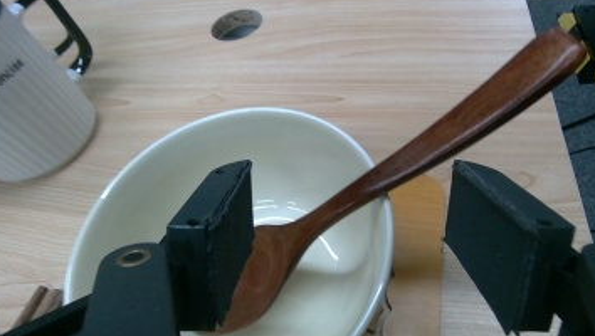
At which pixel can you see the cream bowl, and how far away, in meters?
(153, 183), 0.171 meters

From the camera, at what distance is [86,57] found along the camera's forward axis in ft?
1.003

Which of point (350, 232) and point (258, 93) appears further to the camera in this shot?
point (258, 93)

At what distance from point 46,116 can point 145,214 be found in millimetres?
137

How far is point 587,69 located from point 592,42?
9.8 cm

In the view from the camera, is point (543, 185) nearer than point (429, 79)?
Yes

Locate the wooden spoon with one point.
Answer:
[402, 158]

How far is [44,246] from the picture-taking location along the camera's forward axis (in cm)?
23.7

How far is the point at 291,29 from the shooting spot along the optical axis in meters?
0.321

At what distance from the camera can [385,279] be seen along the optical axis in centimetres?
11.3

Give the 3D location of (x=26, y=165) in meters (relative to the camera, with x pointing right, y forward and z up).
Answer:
(-0.184, 0.258, 0.002)

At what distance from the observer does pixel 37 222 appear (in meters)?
0.250

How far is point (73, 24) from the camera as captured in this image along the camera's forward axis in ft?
0.954

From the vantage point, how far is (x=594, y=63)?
0.962 metres

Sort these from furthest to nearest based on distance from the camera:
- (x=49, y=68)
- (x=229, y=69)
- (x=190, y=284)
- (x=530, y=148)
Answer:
(x=229, y=69) → (x=49, y=68) → (x=530, y=148) → (x=190, y=284)

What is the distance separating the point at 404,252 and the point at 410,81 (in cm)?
13.0

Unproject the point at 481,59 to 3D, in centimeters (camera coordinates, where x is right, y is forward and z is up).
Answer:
(13.3, 25.4, 7.8)

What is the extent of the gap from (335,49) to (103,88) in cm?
20.3

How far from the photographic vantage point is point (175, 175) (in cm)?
17.6
